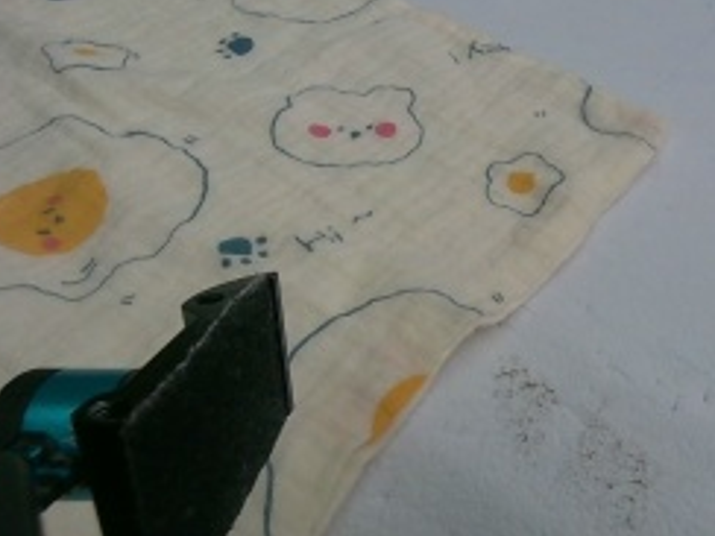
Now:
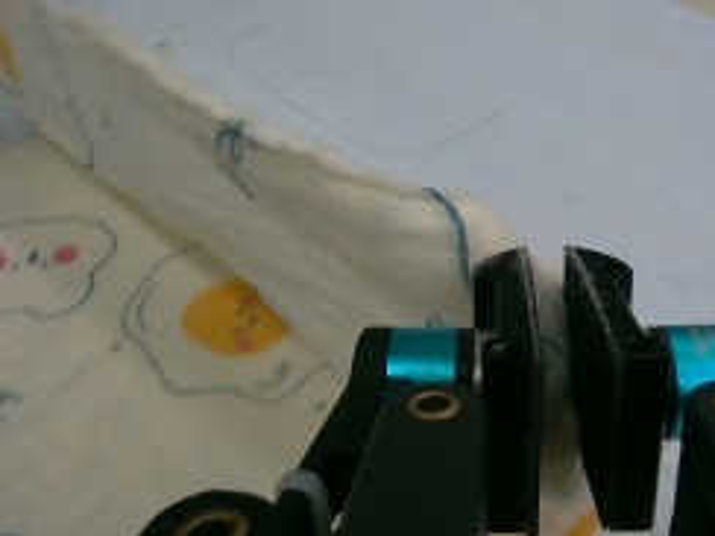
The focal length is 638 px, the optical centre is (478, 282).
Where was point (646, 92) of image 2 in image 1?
out of view
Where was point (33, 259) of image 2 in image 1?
out of view
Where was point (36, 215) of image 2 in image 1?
out of view
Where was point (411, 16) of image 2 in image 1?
out of view
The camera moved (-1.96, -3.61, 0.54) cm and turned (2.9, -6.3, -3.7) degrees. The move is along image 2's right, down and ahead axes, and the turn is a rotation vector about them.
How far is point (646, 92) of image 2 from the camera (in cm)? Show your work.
In image 1: out of view, so can't triangulate
Depth by eye ≈ 31.6 cm
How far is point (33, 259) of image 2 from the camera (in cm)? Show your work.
In image 1: out of view, so can't triangulate
Depth by eye ≈ 22.6 cm
